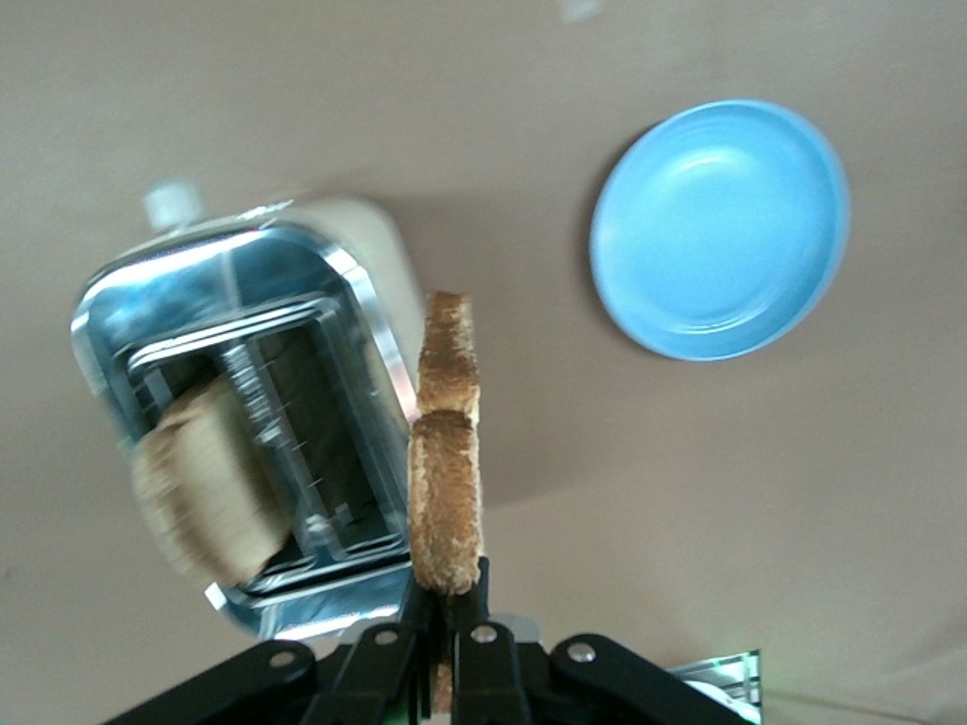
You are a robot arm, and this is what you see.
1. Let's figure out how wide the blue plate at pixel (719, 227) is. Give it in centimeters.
20.5 centimeters
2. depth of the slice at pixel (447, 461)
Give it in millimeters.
139 millimeters
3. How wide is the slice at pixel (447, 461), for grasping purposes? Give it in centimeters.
1.7 centimeters
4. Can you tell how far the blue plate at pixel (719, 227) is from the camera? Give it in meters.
0.463 meters
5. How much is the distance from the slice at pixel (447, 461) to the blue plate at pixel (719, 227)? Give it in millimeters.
401 millimeters
